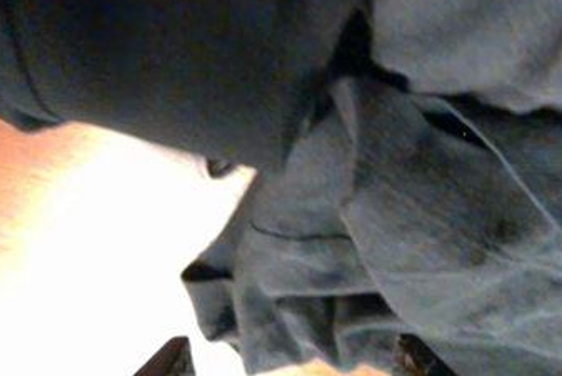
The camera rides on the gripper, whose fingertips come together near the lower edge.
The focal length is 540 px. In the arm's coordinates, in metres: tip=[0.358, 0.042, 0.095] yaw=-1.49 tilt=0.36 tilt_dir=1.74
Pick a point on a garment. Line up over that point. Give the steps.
Garment: pixel (466, 238)
Going straight down, the gripper lands at: (371, 208)
Error right in the image ≈ 0.024 m
Error up in the image ≈ -0.005 m
Image right, in the arm's axes = (cos(yaw), sin(yaw)) = (cos(-1.49), sin(-1.49)) = (0.081, -0.997)
Image up, in the arm's axes = (-sin(yaw), cos(yaw)) = (0.997, 0.081)
Move = error right × image right + error up × image up = 0.024 × (0.081, -0.997) + (-0.005) × (0.997, 0.081) = (-0.003, -0.024) m
Target = tip + move = (0.358, 0.042) + (-0.003, -0.024) = (0.355, 0.018) m
Length of the move = √((-0.003)² + (-0.024)²) = 0.024 m
Lined up before the move (within 0.02 m)? 0.024 ≥ 0.02, so no
